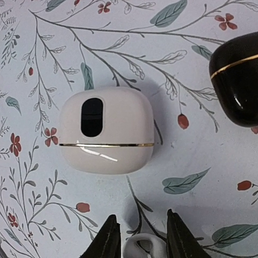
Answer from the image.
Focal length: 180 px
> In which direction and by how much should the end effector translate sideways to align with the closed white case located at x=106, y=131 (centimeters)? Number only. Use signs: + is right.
-1.7
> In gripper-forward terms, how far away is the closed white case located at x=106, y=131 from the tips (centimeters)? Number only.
1.2
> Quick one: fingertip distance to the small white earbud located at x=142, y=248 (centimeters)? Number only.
2.3
